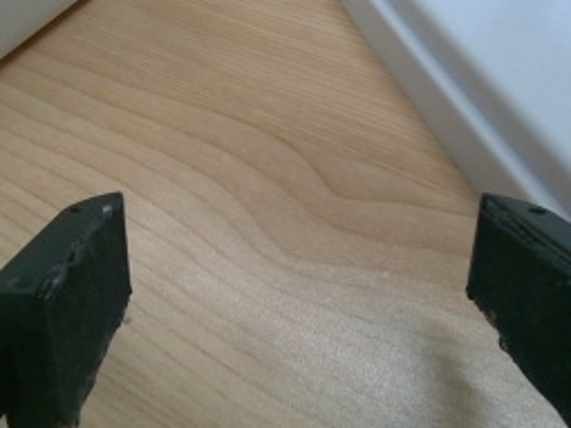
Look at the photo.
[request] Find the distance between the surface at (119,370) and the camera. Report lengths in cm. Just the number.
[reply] 12.6
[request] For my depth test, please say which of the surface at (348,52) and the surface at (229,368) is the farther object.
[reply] surface at (348,52)
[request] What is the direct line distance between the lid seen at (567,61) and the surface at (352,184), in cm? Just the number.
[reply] 6.7
